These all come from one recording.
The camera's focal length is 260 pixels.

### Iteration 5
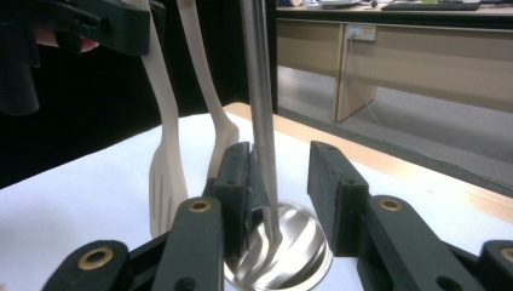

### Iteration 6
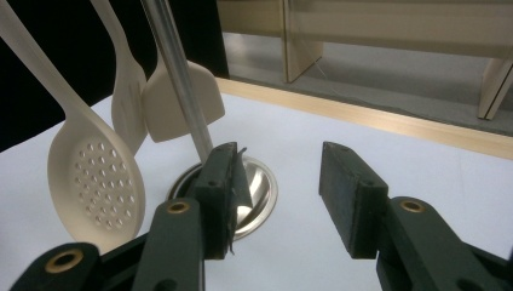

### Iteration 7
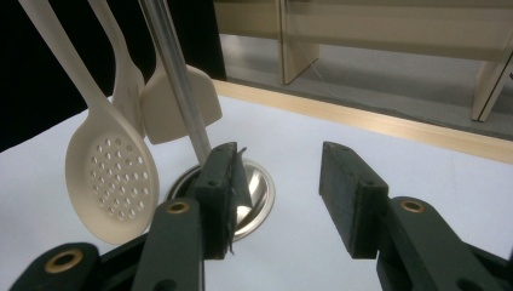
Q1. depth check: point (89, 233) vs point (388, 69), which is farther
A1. point (388, 69)

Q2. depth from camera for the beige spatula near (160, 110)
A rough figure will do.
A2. 12 in

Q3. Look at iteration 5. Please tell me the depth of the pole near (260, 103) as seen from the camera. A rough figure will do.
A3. 9 in

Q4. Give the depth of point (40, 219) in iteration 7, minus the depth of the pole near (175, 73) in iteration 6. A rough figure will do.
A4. 5 in

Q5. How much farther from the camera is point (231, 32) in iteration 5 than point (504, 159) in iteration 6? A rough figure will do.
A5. 42 in

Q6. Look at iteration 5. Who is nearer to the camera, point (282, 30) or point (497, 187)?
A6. point (497, 187)

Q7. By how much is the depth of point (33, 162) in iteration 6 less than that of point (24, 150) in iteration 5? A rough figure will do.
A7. 9 in

